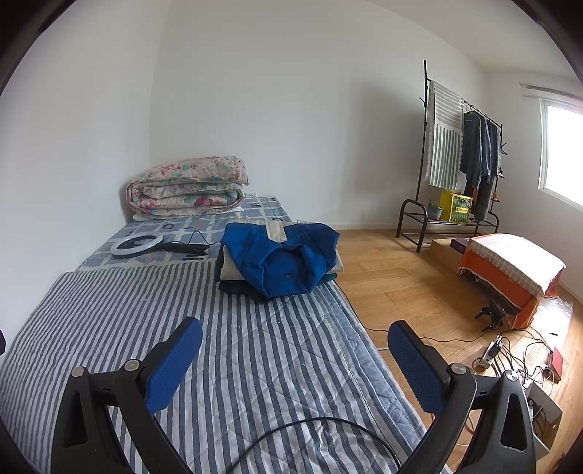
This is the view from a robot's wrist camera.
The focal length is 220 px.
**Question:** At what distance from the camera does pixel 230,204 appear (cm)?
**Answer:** ~130.4cm

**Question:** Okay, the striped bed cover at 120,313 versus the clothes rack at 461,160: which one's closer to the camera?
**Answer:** the striped bed cover

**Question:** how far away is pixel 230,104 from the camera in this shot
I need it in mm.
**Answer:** ~1460mm

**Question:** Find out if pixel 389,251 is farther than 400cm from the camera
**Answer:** no

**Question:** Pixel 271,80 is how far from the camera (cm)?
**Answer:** ~144.1cm

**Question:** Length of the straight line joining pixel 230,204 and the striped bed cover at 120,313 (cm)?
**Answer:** ~97.9cm

